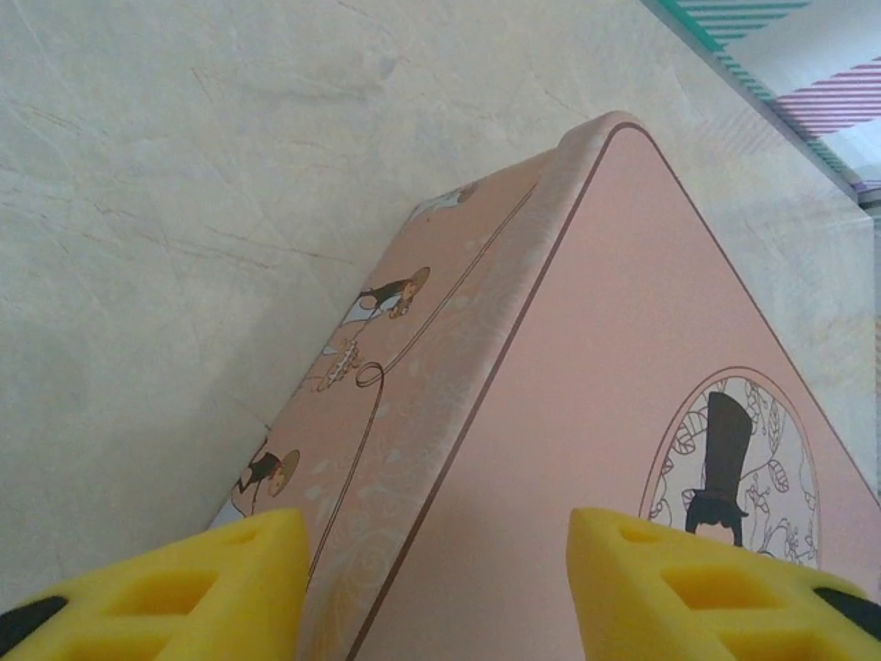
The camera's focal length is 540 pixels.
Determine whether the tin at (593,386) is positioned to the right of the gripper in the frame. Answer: yes
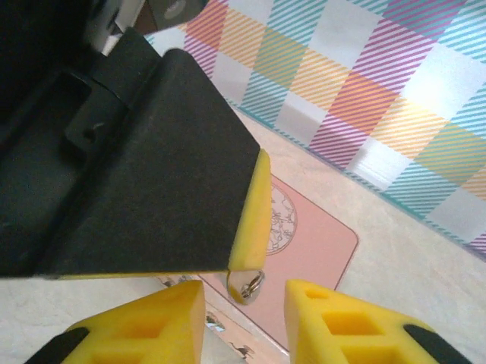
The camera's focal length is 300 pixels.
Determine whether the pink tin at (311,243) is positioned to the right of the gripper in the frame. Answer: yes
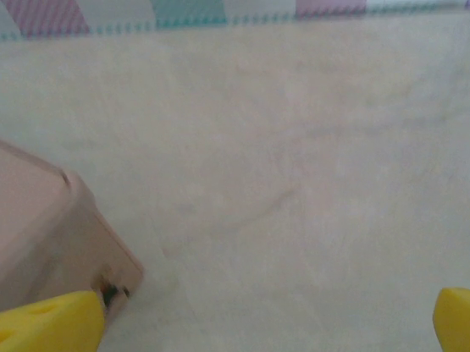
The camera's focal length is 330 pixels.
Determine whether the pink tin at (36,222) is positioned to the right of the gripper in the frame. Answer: no
